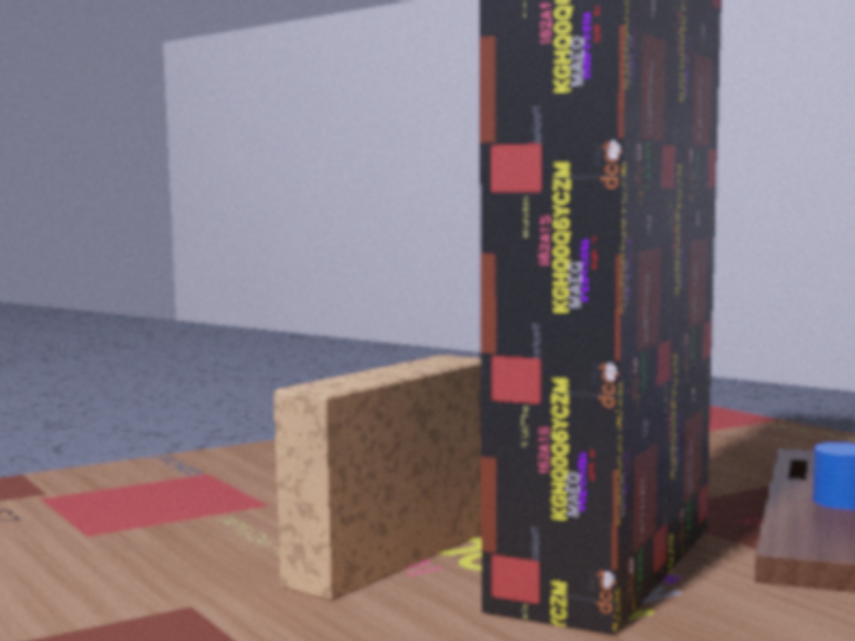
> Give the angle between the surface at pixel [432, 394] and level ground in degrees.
Roughly 90 deg
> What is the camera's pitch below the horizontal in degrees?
Roughly 6 deg
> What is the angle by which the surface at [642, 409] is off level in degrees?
Roughly 90 deg
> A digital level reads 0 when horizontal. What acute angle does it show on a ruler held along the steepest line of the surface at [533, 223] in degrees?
Roughly 90 deg
